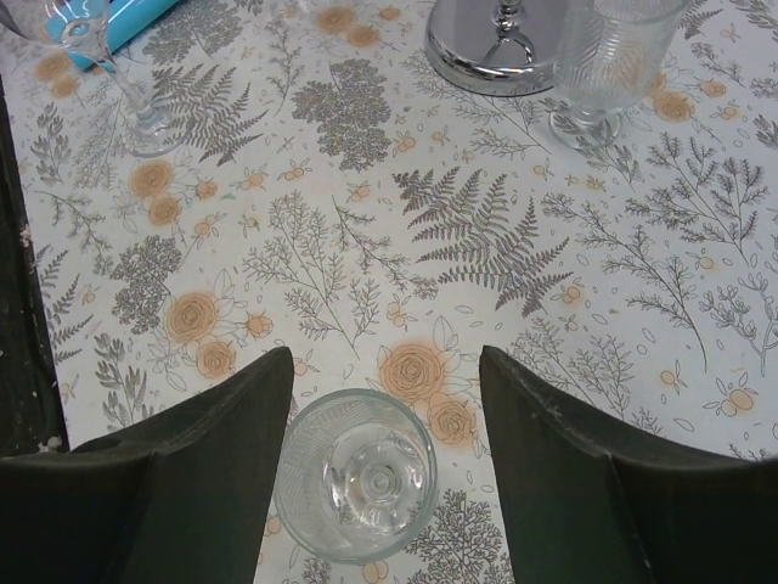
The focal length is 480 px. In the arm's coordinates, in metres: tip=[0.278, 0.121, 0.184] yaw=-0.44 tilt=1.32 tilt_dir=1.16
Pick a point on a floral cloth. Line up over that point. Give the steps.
Floral cloth: at (355, 212)
Going straight down, the gripper lands at: (400, 401)
Error right in the image ~ -0.043 m
Error up in the image ~ 0.176 m
Image right, in the arm's axes = (cos(yaw), sin(yaw)) = (cos(-0.44), sin(-0.44)) = (0.905, -0.426)
Image up, in the arm's axes = (-sin(yaw), cos(yaw)) = (0.426, 0.905)
Move = error right * image right + error up * image up = -0.043 * (0.905, -0.426) + 0.176 * (0.426, 0.905) = (0.036, 0.178) m
Goal = tip + move = (0.278, 0.121) + (0.036, 0.178) = (0.314, 0.299) m
Distance to move = sqrt(0.036**2 + 0.178**2) = 0.182 m
Lined up already (within 0.02 m)? 0.182 >= 0.02, so no
